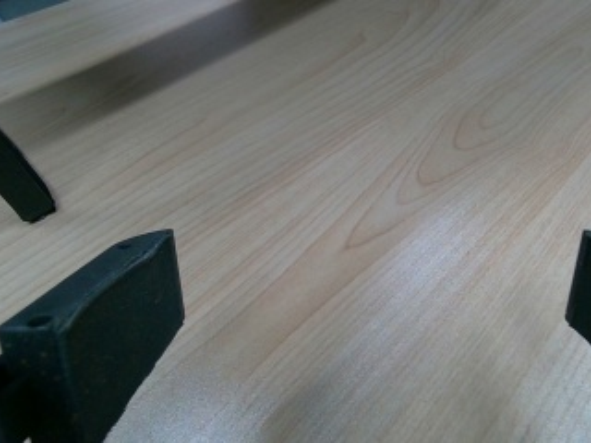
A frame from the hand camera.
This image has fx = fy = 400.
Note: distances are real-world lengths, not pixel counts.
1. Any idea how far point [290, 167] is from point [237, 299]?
10.1 cm.
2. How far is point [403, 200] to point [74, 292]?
18.5 cm.
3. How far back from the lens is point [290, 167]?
26.2 cm.
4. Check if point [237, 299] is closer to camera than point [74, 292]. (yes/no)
No.
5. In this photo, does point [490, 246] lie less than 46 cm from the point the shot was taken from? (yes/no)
Yes.
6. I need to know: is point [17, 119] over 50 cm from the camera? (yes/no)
No.
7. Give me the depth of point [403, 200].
22.5 cm.
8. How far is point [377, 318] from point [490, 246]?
7.0 cm.
